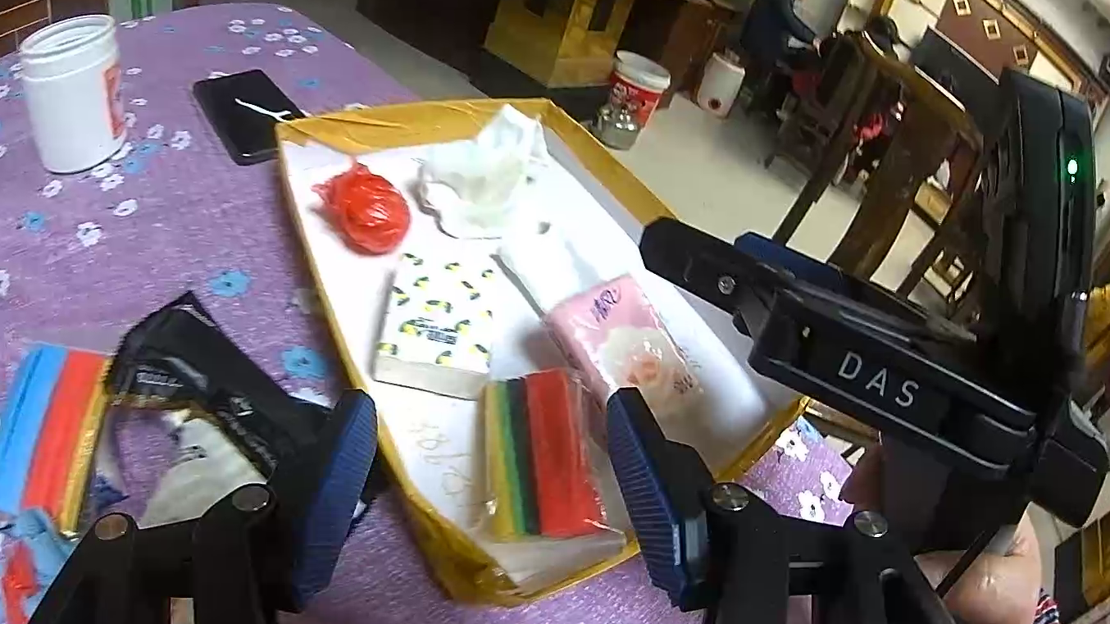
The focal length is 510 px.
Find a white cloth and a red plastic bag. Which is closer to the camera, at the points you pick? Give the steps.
White cloth: pixel (483, 178), depth: about 32.8 cm
Red plastic bag: pixel (363, 204), depth: about 28.6 cm
Depths: 28.6 < 32.8
Closer: red plastic bag
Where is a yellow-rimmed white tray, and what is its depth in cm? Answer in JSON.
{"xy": [318, 133], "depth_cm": 33.8}
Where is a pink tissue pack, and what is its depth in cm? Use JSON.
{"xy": [618, 336], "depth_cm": 24.4}
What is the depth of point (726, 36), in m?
3.11
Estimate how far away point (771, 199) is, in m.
2.41
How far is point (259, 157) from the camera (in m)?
0.35
